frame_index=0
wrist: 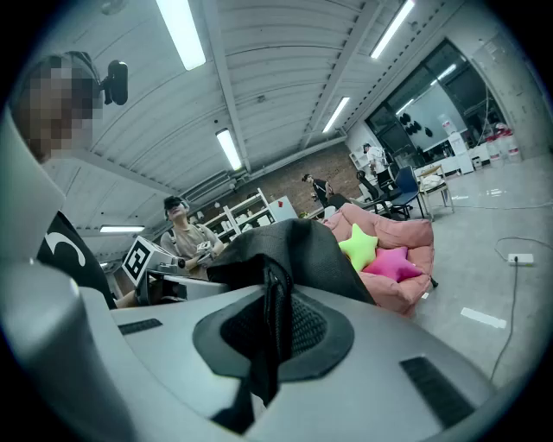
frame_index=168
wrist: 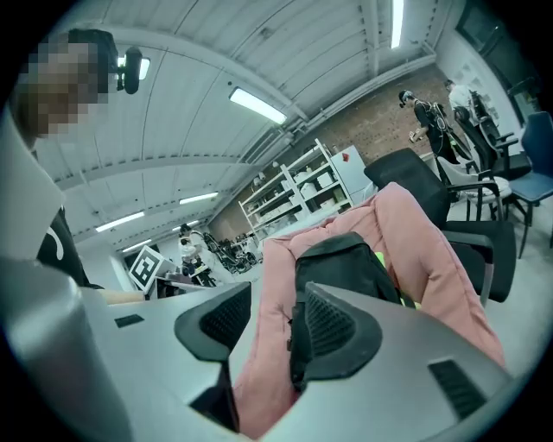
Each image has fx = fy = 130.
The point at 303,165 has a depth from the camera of 3.14 m.
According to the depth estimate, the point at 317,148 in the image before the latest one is 4.10 m from the camera.
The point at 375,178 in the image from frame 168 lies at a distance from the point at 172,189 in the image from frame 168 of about 4.25 m.
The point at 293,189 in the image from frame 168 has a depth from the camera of 3.15 m.
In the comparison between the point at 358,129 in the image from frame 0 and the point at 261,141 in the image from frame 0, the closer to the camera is the point at 261,141 in the image from frame 0.
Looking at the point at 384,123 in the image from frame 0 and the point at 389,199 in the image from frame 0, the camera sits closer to the point at 389,199 in the image from frame 0.
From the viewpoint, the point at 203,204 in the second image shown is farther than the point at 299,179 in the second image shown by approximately 1.96 m.
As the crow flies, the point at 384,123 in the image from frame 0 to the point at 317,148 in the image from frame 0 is 2.45 m.
